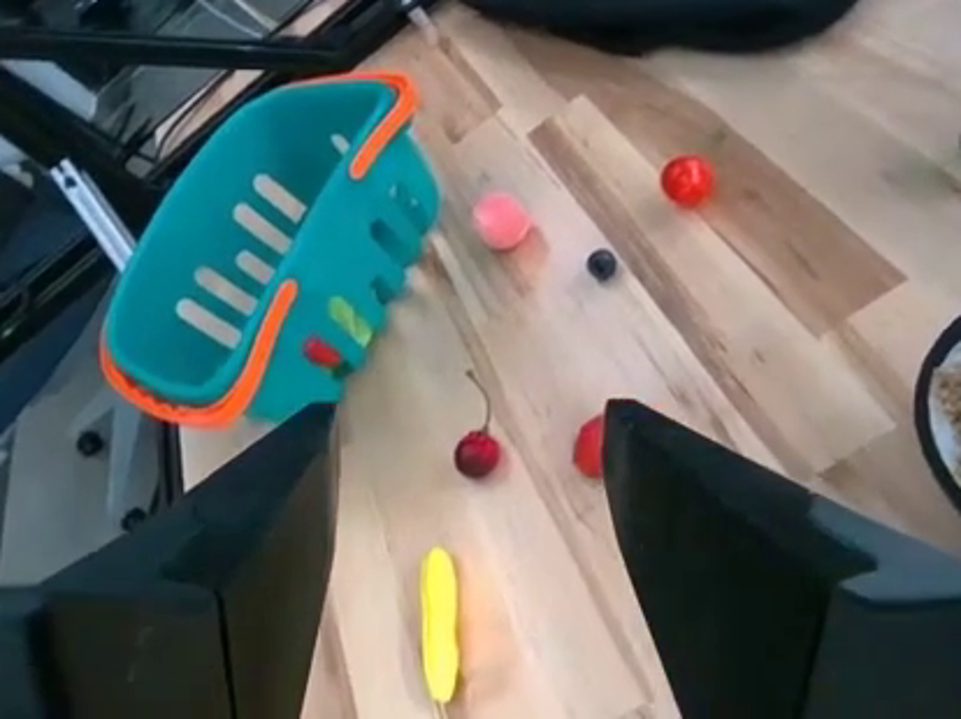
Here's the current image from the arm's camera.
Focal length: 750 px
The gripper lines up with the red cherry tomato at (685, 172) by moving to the right.
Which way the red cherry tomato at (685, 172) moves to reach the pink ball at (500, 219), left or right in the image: left.
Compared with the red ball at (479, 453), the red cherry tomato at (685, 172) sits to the right in the photo.
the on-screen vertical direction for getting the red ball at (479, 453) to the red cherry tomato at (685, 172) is up
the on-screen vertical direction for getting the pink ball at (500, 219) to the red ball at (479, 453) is down
